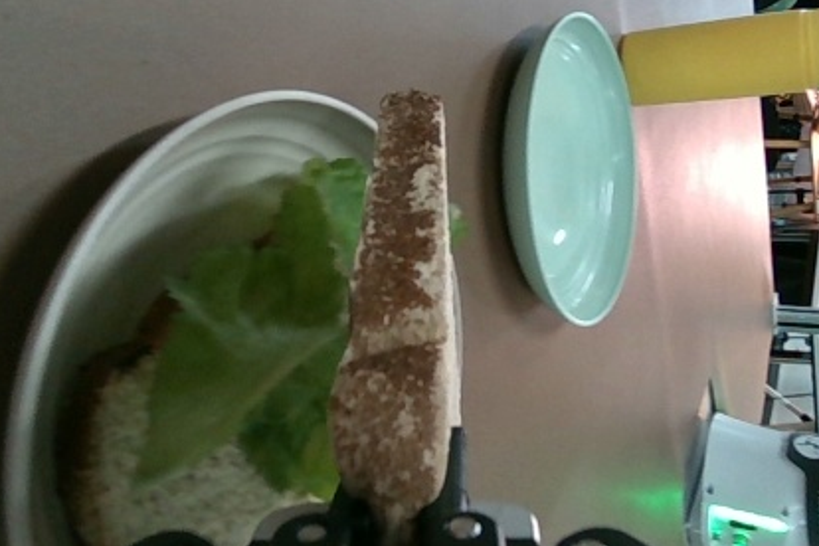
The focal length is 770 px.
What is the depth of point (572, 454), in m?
0.543
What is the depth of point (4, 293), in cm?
19.5
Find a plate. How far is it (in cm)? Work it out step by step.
Position in the image: (568, 163)
Opposite edges: (569, 16), (569, 319)
Size in pixels = 319 − 16 = 303 px
Actual size ≈ 19.6 cm
Distance from the camera = focal length × actual size ÷ size in pixels = 770 × 19.6 ÷ 303 = 49.8 cm
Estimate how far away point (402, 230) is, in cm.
15.4
